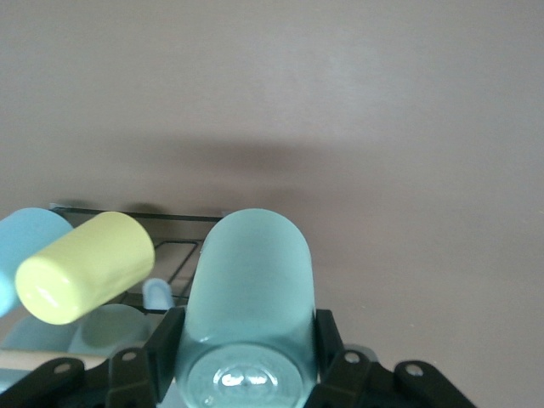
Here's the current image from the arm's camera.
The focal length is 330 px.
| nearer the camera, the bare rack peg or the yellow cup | The yellow cup. |
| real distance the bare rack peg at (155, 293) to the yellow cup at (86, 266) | 11.8 cm. |
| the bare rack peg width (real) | 3.0 cm. |
